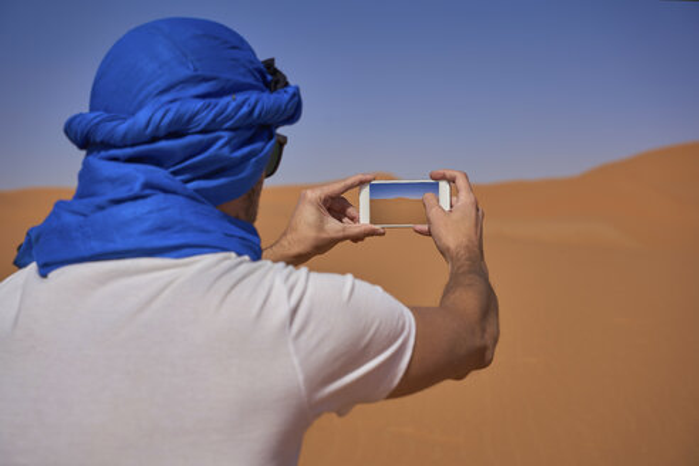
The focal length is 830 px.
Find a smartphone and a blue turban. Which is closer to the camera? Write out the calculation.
Smartphone: at (399, 202), depth ≈ 125.5 cm
Blue turban: at (165, 149), depth ≈ 87.3 cm
Comparison: 87.3 < 125.5
Closer: blue turban
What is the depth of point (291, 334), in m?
0.792
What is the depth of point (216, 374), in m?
0.791
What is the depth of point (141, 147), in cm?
86.7
